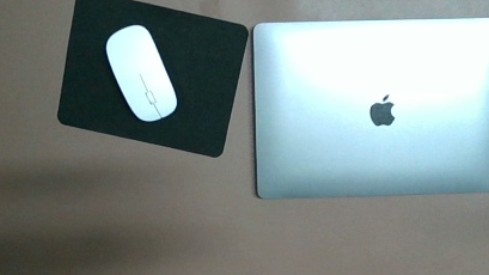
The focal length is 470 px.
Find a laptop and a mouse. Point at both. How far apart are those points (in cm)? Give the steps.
Laptop: pixel (373, 108), depth ≈ 55.5 cm
Mouse: pixel (134, 56), depth ≈ 52.9 cm
Offset in the image plane ≈ 28.6 cm
Depth offset = 55.5 - 52.9 = 2.6 cm
Distance = √(offset in the image plane² + depth offset²) = √(28.6² + 2.6²) = 28.7 cm
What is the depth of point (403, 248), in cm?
59.0
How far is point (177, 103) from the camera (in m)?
0.558
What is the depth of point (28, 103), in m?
0.559
